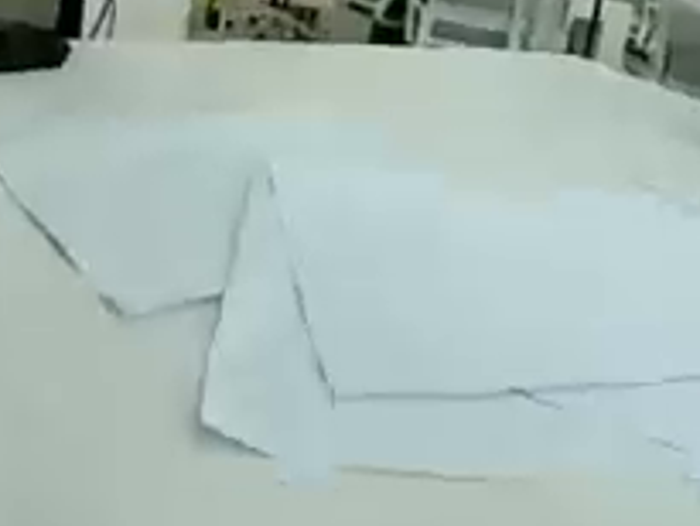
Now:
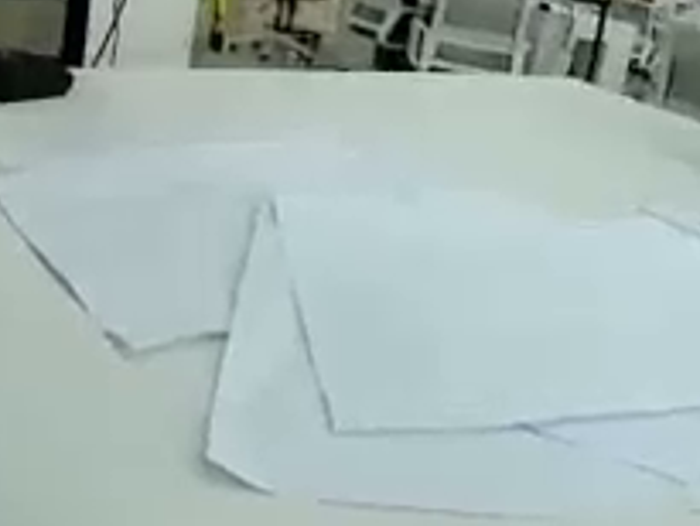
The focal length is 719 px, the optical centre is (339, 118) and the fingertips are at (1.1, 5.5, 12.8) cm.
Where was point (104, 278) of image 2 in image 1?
[100, 244]
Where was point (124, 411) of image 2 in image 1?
[121, 376]
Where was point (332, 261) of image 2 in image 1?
[329, 234]
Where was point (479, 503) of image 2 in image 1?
[476, 470]
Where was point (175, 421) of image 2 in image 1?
[172, 386]
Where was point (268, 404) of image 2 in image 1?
[264, 370]
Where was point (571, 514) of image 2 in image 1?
[568, 481]
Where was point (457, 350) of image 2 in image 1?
[453, 318]
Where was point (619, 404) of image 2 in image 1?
[615, 375]
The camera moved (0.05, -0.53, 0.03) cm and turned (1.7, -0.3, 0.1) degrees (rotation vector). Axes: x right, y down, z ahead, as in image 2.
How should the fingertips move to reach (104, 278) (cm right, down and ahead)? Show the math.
Same point in image 1: (100, 244)
Lens distortion: too large to triangulate
Depth by eye ≈ 32.6 cm
Right of the camera ≈ -11.3 cm
Down from the camera ≈ 7.7 cm
Offset = (right, down, depth) − fingertips = (-11.3, 7.7, 32.6) − (1.1, 5.5, 12.8) = (-12.4, 2.2, 19.8) cm
Between the fingers? no
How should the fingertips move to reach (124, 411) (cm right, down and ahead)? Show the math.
Same point in image 1: (121, 376)
Lens distortion: too large to triangulate
Depth by eye ≈ 23.8 cm
Right of the camera ≈ -7.8 cm
Down from the camera ≈ 10.7 cm
Offset = (right, down, depth) − fingertips = (-7.8, 10.7, 23.8) − (1.1, 5.5, 12.8) = (-8.9, 5.2, 11.0) cm
Between the fingers? no
